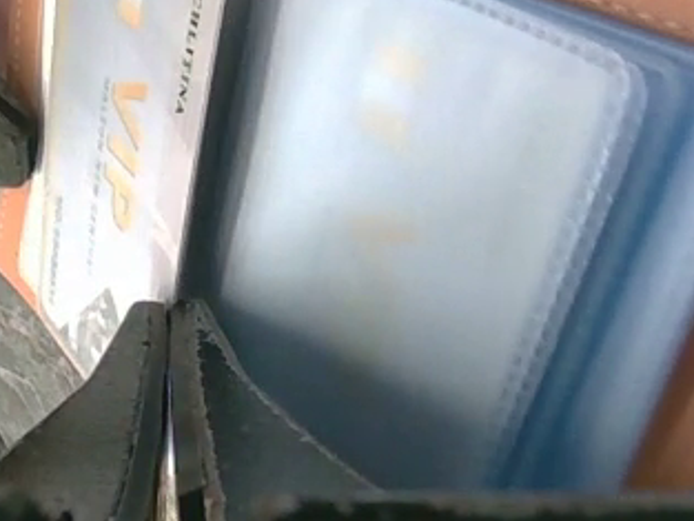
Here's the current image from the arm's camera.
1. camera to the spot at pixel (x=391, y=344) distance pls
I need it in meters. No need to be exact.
0.12 meters
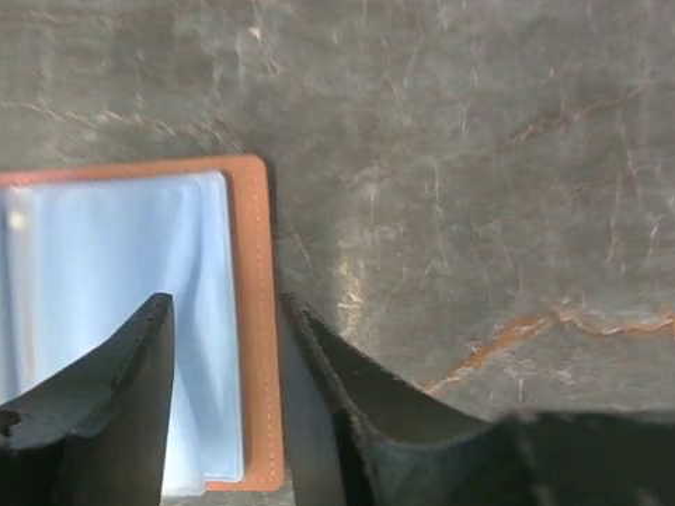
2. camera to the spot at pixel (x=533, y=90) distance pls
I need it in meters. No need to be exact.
0.20 meters
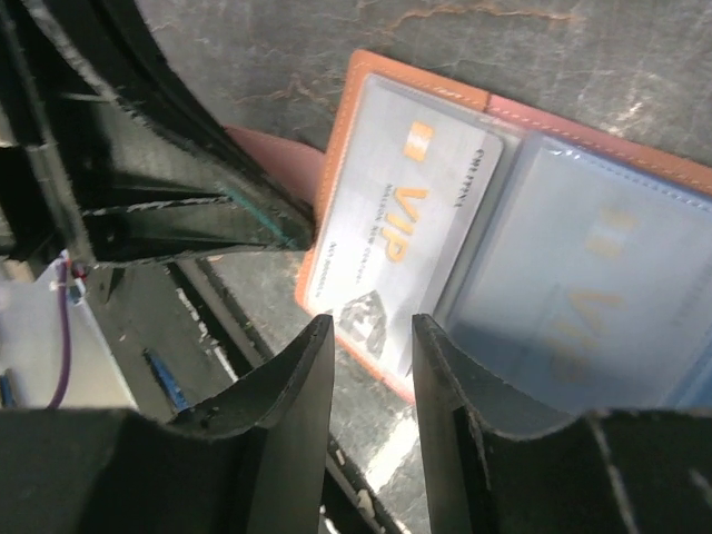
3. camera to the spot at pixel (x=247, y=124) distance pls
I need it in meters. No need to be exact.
0.23 meters
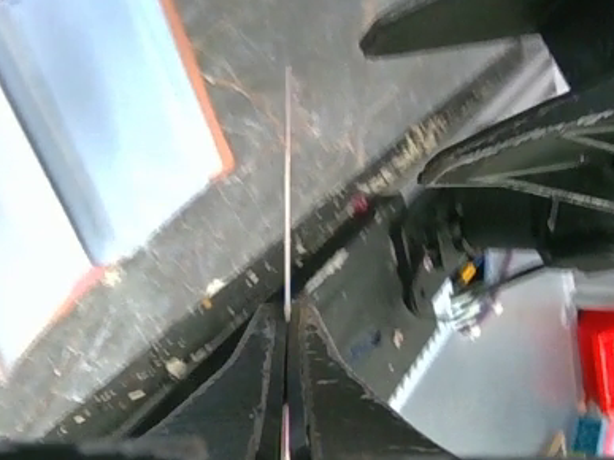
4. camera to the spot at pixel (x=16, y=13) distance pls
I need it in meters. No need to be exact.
0.21 meters
